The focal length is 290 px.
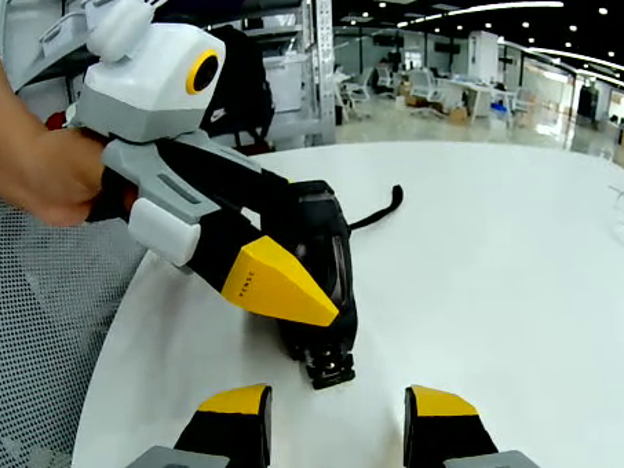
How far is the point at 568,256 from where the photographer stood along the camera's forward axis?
8.14 inches

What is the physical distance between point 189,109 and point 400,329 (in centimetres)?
19.4

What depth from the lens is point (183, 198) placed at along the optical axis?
12.9 cm

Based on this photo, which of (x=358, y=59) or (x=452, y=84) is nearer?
(x=452, y=84)

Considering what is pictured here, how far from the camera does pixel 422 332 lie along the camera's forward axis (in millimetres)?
172

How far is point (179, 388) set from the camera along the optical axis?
0.151 metres

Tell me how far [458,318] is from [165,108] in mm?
221

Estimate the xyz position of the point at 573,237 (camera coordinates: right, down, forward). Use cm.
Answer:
(29.0, 0.1, 22.9)

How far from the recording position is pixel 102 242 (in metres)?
0.245

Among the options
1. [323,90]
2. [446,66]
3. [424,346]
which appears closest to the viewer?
[424,346]

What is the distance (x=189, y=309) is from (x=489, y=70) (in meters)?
5.754

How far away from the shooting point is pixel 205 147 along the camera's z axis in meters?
0.194

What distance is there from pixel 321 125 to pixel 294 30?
1688 millimetres

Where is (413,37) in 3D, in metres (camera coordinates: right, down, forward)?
(1.878, -3.863, 4.504)

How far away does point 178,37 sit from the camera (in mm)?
115

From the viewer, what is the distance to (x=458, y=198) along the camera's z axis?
31.3 cm

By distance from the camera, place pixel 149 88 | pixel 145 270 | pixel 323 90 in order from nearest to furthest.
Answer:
pixel 149 88 < pixel 145 270 < pixel 323 90

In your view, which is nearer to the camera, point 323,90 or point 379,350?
point 379,350

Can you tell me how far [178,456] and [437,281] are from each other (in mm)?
205

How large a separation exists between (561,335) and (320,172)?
14.02 inches

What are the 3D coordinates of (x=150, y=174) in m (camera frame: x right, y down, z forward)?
(-0.080, -0.030, 0.127)

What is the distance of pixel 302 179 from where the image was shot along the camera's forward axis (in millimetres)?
401

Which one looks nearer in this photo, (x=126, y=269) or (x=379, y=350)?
(x=379, y=350)
